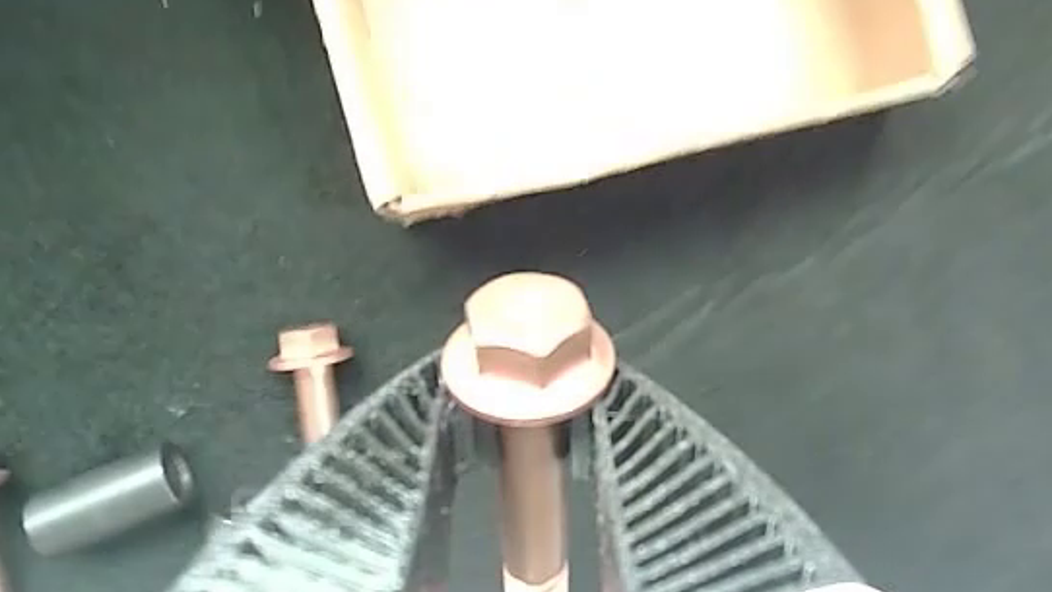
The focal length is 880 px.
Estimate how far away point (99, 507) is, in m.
0.223
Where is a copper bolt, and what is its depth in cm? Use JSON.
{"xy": [530, 358], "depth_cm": 10.3}
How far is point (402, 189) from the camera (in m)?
0.220
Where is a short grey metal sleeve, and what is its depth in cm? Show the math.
Location: (117, 497)
Endpoints: (94, 469), (121, 532)
Size in the image = sqrt((121 - 94)^2 + (532 - 469)^2) = 69 px
True size: about 1.7 cm
Depth = focal length * true size / size in the image = 880 * 1.7 / 69 = 21.7 cm
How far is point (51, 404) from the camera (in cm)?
22.8
